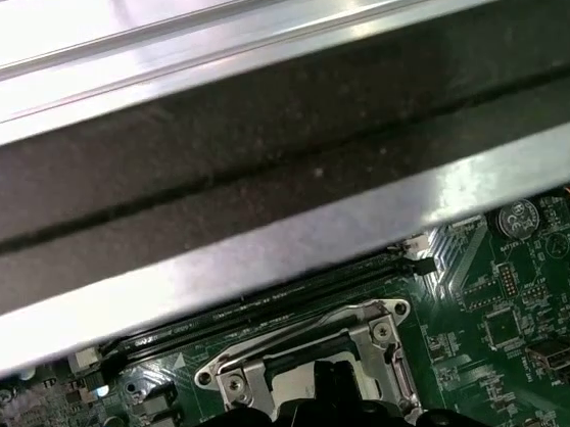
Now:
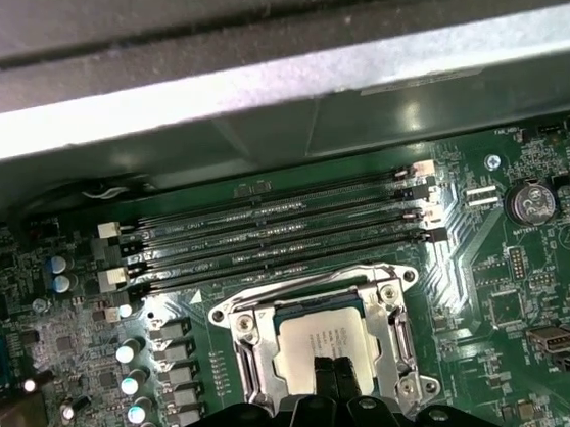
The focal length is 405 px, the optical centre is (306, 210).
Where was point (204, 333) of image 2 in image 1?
[192, 399]
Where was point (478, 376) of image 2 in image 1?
[482, 401]
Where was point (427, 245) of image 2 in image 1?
[416, 276]
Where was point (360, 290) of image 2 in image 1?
[351, 332]
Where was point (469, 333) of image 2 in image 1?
[468, 358]
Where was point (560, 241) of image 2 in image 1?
[547, 252]
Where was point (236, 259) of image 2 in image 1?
[217, 316]
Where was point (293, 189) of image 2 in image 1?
hidden
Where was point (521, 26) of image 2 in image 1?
[536, 151]
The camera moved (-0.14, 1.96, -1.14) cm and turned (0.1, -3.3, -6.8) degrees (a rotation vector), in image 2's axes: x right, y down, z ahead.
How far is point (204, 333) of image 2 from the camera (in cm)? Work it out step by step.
Same point in image 1: (192, 399)
Lens distortion: small
With the camera's turn undone = (192, 399) rotated by (-0.1, 3.3, 6.8) degrees = (196, 384)
Shift in y = 384 - 333 = 51 px
Pixels from centre = 384 - 210 = 174 px
Depth = (focal length × move down - pixels from centre × move ahead) / shift = (405 × 1.96 - 174 × (-1.14)) / 51 = (793.8 - (-198.36)) / 51 = 992.16 / 51 = 19.5 cm
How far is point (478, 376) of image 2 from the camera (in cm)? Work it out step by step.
Same point in image 1: (482, 401)
Lens distortion: small
With the camera's turn undone = (482, 401) rotated by (-0.1, 3.3, 6.8) degrees = (486, 428)
Shift in y = 428 - 376 = 52 px
Pixels from centre = 428 - 210 = 218 px
Depth = (focal length × move down - pixels from centre × move ahead) / shift = (405 × 1.96 - 218 × (-1.14)) / 52 = (793.8 - (-248.52)) / 52 = 1042.32 / 52 = 20.0 cm
